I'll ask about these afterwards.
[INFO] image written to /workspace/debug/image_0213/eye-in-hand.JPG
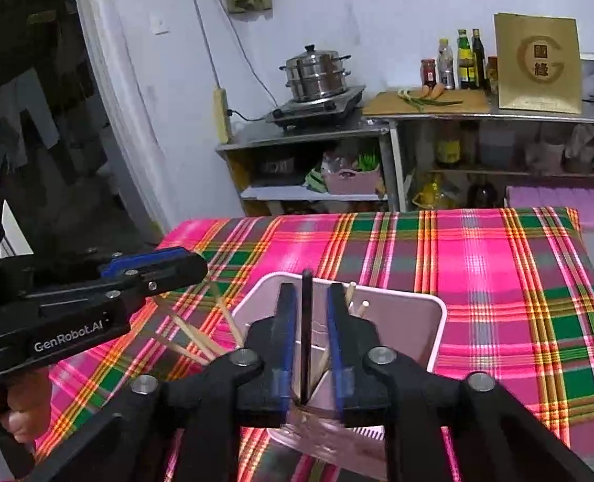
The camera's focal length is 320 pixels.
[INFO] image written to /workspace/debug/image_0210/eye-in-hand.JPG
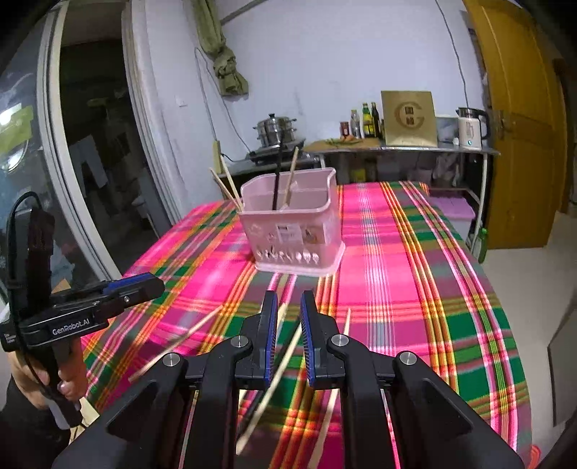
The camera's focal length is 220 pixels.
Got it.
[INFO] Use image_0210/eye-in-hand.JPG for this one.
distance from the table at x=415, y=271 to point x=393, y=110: 1010 millimeters
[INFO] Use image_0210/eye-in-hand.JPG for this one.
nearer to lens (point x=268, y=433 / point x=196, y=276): point x=268, y=433
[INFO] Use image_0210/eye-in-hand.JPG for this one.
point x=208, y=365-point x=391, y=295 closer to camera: point x=208, y=365
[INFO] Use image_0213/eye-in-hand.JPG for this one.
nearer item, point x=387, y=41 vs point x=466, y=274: point x=466, y=274
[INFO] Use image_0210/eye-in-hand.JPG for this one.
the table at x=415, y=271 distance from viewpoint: 289 millimeters
